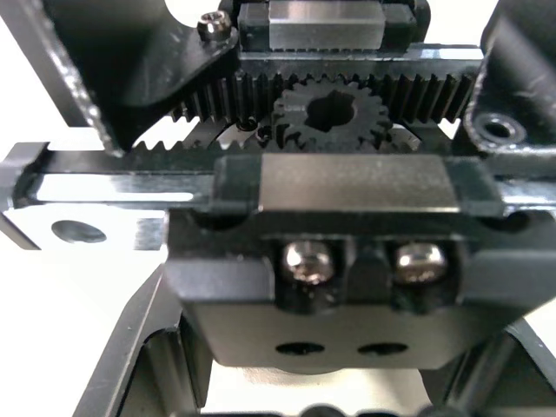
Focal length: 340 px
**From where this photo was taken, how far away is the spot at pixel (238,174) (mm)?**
I'd say 50 mm.

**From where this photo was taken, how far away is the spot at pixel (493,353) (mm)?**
I'd say 65 mm.

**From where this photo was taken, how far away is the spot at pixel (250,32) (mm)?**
I'd say 72 mm.

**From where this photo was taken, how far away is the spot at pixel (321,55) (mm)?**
I'd say 73 mm.

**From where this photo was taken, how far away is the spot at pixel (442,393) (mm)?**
I'd say 73 mm.

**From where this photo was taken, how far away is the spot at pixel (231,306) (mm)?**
I'd say 49 mm.

